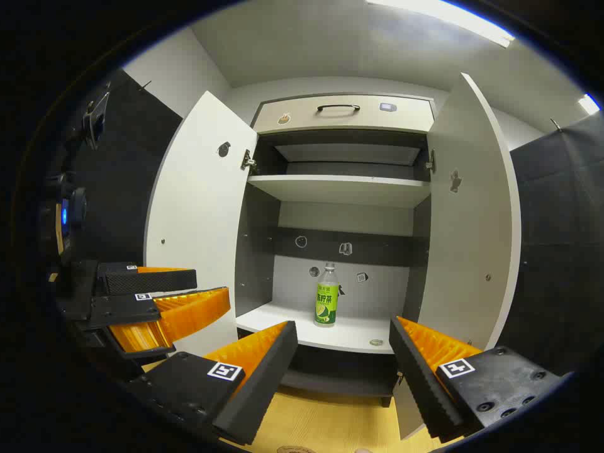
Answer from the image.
Is it pixel (348, 210) or pixel (204, 151) that's closer to the camera? -> pixel (204, 151)
Depth reading at pixel (470, 265)? Round it. -> roughly 19 cm
What distance is there between pixel (326, 255) and pixel (267, 206)? Round it. -> roughly 28 cm
When you look at this picture and think about how far things are from the camera, which would you say is nearer, pixel (255, 224) or pixel (326, 255)? -> pixel (255, 224)
How far is pixel (348, 210) located from pixel (204, 151)? Round it. -> roughly 52 cm
